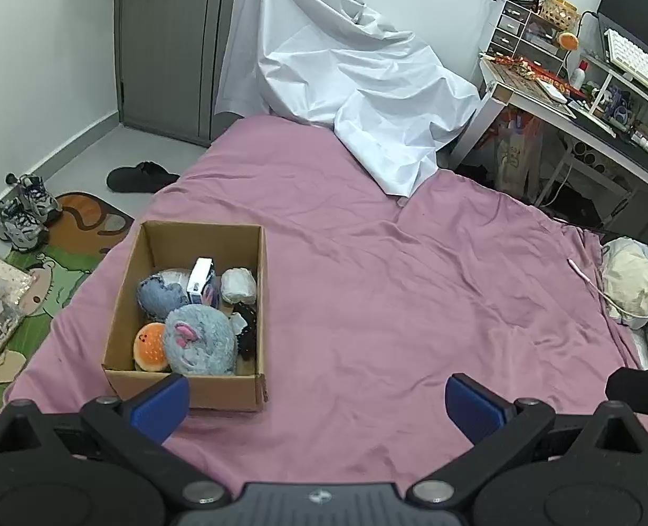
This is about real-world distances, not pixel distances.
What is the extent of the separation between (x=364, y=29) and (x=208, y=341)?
0.88 meters

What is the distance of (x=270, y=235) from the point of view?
1.890 feet

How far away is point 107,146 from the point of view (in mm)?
1440

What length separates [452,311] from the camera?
1.742ft

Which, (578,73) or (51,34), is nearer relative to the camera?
(578,73)

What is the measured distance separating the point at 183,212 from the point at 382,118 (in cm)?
52.9

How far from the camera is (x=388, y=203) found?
2.255 ft

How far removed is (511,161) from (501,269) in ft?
1.91

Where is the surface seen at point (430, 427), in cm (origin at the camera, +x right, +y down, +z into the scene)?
(12.2, 18.4, 40.7)

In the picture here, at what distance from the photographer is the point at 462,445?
395 mm

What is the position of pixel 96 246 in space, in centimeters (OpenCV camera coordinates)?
(-69.8, -5.9, 106.4)

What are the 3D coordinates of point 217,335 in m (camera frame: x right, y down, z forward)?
(-0.105, 0.071, 0.374)

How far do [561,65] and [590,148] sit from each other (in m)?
0.27

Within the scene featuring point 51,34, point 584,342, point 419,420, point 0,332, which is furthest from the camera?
point 51,34

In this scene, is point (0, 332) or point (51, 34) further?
point (51, 34)

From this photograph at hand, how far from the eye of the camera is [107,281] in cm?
46.5

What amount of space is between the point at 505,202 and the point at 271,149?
49.3 centimetres

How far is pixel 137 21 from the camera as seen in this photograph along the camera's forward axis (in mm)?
1228

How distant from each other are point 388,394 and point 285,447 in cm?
13.3

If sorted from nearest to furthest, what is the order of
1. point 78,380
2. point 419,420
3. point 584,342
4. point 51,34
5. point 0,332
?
1. point 78,380
2. point 419,420
3. point 584,342
4. point 0,332
5. point 51,34

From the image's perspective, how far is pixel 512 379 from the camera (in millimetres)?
464

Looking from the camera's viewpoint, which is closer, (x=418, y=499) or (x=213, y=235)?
(x=418, y=499)

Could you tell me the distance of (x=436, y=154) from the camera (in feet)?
2.97
